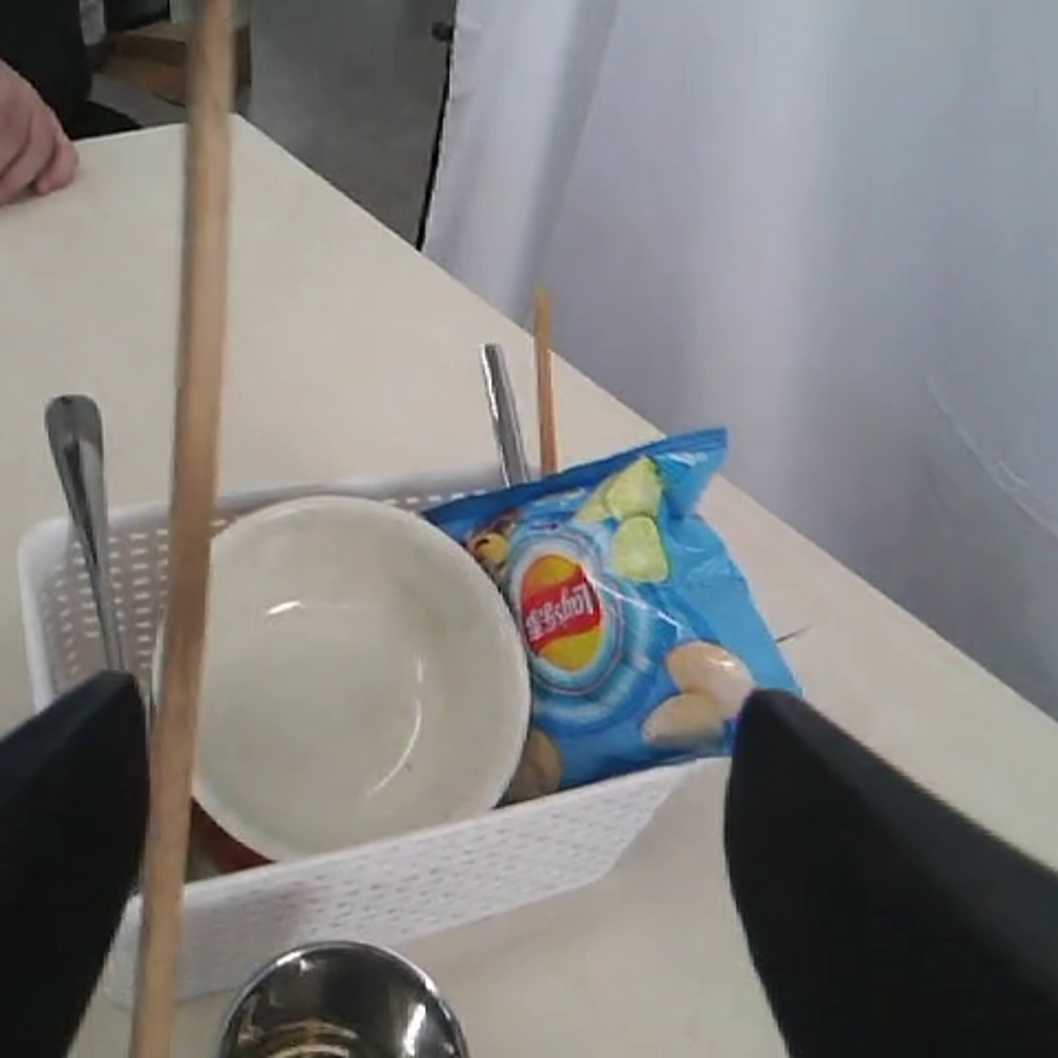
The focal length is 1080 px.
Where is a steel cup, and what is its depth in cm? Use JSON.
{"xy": [342, 1015], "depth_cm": 32.0}
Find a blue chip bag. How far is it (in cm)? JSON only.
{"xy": [613, 618], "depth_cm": 35.1}
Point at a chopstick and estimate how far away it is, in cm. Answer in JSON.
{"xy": [543, 373], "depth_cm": 59.1}
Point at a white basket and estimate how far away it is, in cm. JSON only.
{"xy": [369, 882], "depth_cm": 33.3}
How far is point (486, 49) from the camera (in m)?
0.879
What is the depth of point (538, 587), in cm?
37.6
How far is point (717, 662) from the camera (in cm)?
33.7
